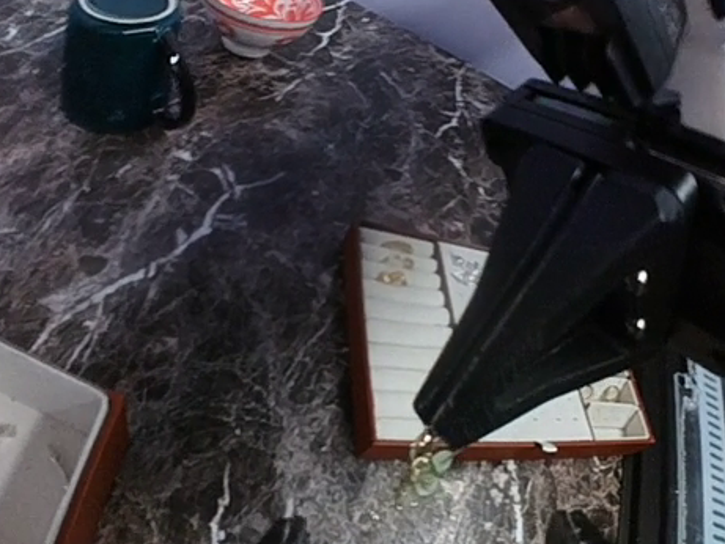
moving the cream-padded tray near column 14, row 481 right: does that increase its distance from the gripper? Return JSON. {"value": false}
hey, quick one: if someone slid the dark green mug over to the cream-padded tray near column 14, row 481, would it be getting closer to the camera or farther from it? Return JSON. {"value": "closer"}
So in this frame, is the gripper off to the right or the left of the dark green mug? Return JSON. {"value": "right"}
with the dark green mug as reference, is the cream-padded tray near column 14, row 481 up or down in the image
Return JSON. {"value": "down"}
